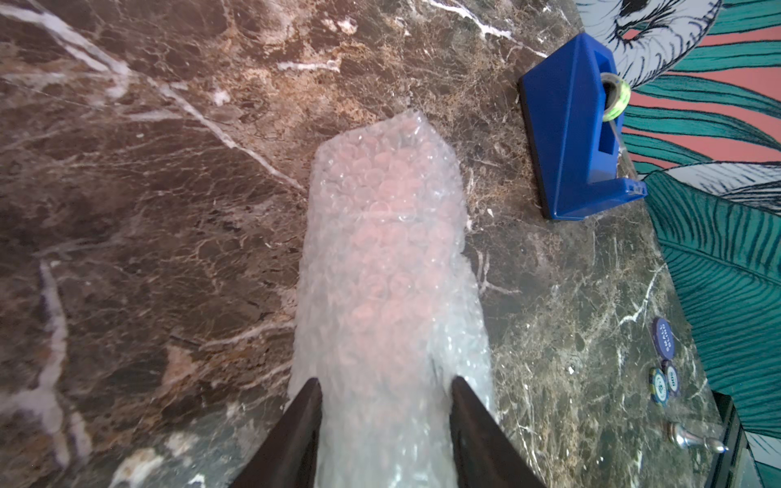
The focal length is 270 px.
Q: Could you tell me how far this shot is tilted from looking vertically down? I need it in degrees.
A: 32°
